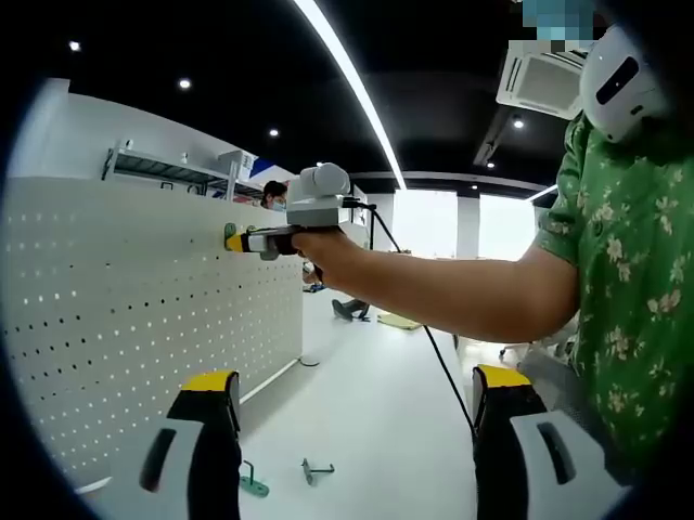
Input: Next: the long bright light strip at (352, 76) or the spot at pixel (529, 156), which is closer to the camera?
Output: The closer one is the long bright light strip at (352, 76).
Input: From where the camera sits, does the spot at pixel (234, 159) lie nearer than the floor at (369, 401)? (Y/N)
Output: N
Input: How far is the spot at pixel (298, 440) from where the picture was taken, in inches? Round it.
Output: 11 inches from the camera.
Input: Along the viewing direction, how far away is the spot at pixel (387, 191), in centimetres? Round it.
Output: 578 centimetres, roughly.
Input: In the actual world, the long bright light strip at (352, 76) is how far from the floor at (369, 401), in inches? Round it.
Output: approx 88 inches
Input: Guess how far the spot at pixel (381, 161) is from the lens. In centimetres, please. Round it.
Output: Looks like 458 centimetres.
